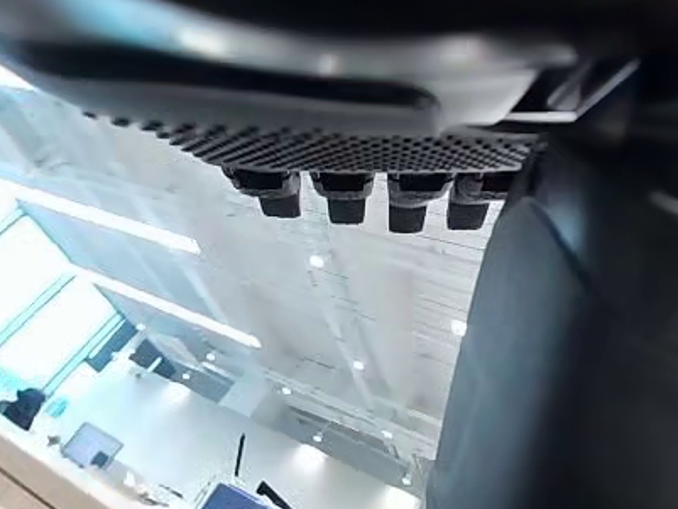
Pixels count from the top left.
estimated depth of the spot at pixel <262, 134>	6.7 cm.
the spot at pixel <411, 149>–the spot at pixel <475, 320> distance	2.5 cm.
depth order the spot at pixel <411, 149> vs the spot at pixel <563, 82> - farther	The spot at pixel <411, 149>.
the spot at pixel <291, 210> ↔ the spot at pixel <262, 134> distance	6.1 cm.
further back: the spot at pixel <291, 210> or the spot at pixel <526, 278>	The spot at pixel <291, 210>.
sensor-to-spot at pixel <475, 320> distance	6.1 cm.
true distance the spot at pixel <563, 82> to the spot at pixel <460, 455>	4.4 cm.
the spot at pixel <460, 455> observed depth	6.0 cm.
